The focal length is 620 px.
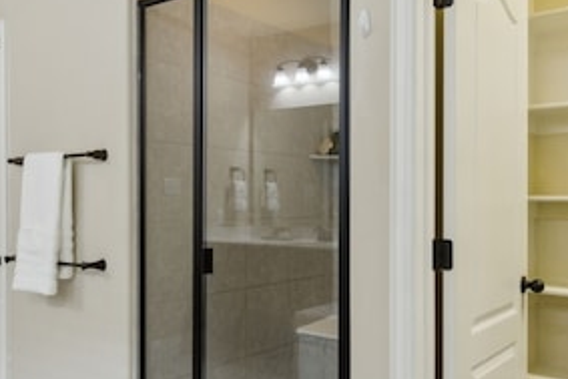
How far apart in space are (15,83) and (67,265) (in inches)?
40.0

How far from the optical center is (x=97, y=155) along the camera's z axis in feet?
8.55

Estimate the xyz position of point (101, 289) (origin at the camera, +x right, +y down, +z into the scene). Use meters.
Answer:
(-0.78, 0.43, 2.64)

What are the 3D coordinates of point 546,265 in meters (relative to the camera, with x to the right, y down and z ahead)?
(1.20, 0.35, 2.79)

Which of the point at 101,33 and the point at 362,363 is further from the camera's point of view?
the point at 101,33

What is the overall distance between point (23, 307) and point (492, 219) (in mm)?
2272

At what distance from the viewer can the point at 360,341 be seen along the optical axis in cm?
178

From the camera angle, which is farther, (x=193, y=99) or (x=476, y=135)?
(x=193, y=99)

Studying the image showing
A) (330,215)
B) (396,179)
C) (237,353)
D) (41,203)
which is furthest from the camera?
(41,203)

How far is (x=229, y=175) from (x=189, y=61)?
0.49m

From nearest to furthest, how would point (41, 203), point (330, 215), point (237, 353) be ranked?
point (330, 215)
point (237, 353)
point (41, 203)

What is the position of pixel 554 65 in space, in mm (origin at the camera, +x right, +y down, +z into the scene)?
(1225, -560, 2787)

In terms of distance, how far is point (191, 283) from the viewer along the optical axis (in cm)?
243

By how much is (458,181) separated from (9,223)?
236 centimetres

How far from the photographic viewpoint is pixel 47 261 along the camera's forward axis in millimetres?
2734

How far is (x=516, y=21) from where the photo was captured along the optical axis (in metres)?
2.21

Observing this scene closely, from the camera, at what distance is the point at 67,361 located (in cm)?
279

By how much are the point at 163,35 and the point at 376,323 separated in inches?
58.4

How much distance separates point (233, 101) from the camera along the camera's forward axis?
2352 millimetres

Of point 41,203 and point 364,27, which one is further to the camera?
point 41,203

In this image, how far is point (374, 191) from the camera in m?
1.75

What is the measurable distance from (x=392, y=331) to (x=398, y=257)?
21 centimetres

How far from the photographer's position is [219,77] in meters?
2.39
